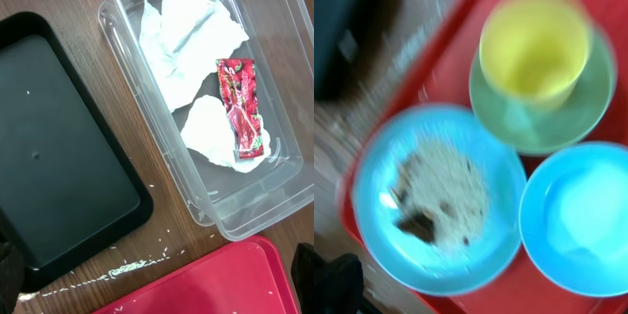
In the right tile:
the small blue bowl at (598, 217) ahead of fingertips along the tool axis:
15.3 centimetres
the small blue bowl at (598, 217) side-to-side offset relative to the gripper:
Right 8.9 centimetres
